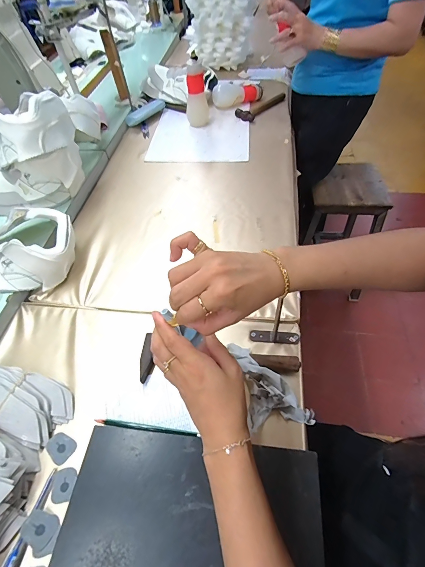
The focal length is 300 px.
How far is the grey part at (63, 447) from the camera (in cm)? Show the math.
Edges: (73, 438), (52, 461)
Real size across the view: about 4.4 cm
Size in the image = sqrt((73 - 52)^2 + (461 - 438)^2) = 31 px
Distance = focal length * real size / size in the image = 300 * 4.4 / 31 = 42.6 cm
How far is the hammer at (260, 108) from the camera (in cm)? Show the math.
Edges: (235, 116), (285, 98)
Real size across the view: about 18.0 cm
Size in the image = sqrt((285 - 235)^2 + (116 - 98)^2) = 53 px
Distance = focal length * real size / size in the image = 300 * 18.0 / 53 = 101.9 cm
